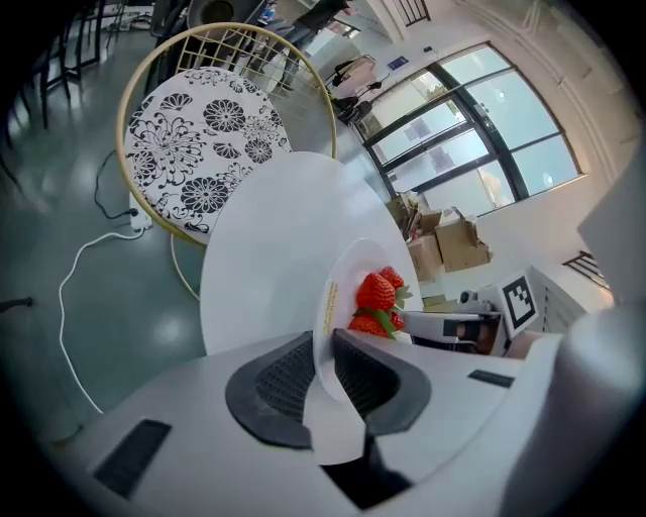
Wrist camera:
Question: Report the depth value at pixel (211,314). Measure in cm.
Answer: 7.9

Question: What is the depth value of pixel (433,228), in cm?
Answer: 231.4

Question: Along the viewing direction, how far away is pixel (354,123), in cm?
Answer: 296.8

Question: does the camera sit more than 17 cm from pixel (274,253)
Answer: No

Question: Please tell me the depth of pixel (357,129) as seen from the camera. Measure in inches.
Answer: 119.8

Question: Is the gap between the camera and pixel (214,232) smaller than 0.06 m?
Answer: No

